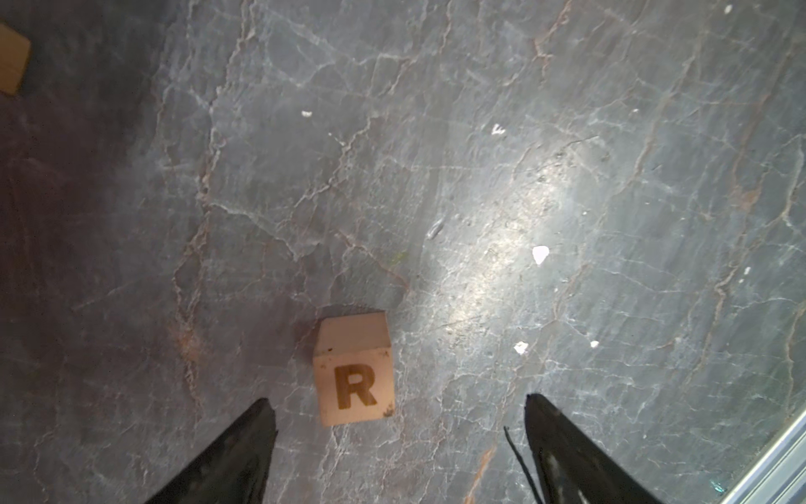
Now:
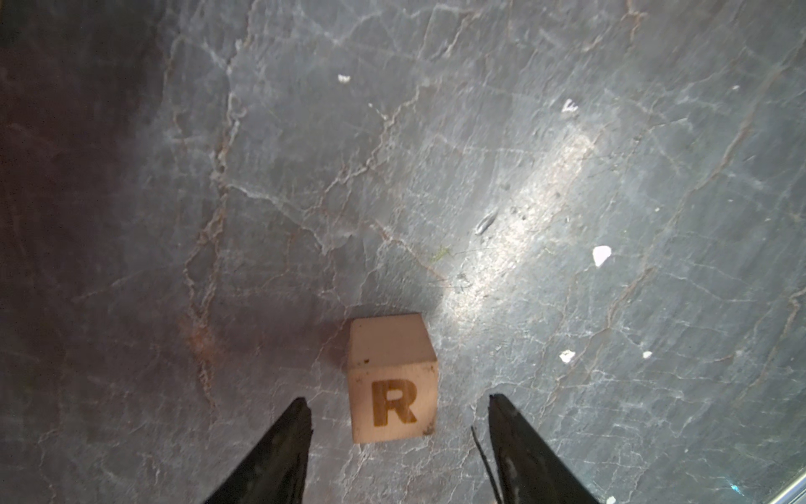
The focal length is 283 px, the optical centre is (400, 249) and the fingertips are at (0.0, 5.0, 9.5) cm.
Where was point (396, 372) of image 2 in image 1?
[355, 358]
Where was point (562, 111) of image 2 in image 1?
[492, 133]
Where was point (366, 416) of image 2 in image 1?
[331, 400]
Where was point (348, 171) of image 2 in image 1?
[313, 188]
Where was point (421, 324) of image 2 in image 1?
[383, 319]
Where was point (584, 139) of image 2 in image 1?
[513, 156]
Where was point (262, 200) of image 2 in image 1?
[240, 215]
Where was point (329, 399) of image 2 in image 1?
[305, 394]
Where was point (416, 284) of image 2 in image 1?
[378, 285]
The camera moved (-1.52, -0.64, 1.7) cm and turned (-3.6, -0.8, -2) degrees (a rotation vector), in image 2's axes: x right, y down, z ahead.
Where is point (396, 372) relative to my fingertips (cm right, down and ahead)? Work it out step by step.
Same point in image 1: (355, 358)
Lens distortion: small
Corrected for the turn = (355, 358) rotated by (3.6, 0.8, 2) degrees = (357, 336)
Parallax in x = 357 - 396 = -39 px
Pixels from centre = 357 - 400 = -43 px
Depth = (focal length · move right - pixels from centre · move ahead) / parallax = (283 · (-1.52) - (-43) · 1.7) / (-39) = (-430.16 - (-73.1)) / (-39) = -357.06 / (-39) = 9.2 cm
Right of the camera ≈ -0.1 cm
Down from the camera ≈ 3.7 cm
From the fingertips = (right, down, depth) - fingertips = (-0.1, 3.7, 9.2) - (0.0, 5.0, 9.5) = (-0.1, -1.3, -0.3) cm
If I closed now, would that point be between the fingertips? maybe
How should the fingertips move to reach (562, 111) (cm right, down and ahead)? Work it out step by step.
Same point in image 1: (492, 133)
Lens distortion: small
Corrected for the turn = (492, 133) rotated by (3.6, 0.8, 2) degrees = (504, 115)
Parallax in x = 504 - 562 = -58 px
Pixels from centre = 504 - 400 = 104 px
Depth = (focal length · move right - pixels from centre · move ahead) / parallax = (283 · (-1.52) - 104 · 1.7) / (-58) = (-430.16 - 176.8) / (-58) = -606.96 / (-58) = 10.5 cm
Right of the camera ≈ 6.0 cm
Down from the camera ≈ -4.8 cm
From the fingertips = (right, down, depth) - fingertips = (6.0, -4.8, 10.5) - (0.0, 5.0, 9.5) = (6.0, -9.8, 1.0) cm
If I closed now, would that point be between the fingertips? no
